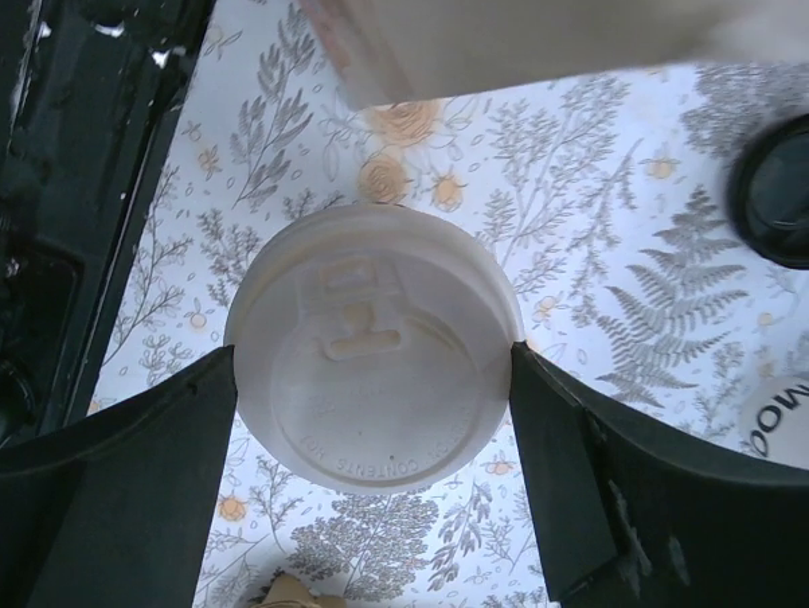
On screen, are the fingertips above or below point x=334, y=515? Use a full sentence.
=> In the image, the fingertips are above point x=334, y=515.
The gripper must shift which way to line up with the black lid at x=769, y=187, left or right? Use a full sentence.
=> The lateral correction needed for the black lid at x=769, y=187 is to the right.
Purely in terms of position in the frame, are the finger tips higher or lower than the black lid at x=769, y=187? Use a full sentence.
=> In the frame, the finger tips appear lower than the black lid at x=769, y=187.
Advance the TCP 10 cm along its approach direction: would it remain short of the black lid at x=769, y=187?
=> yep
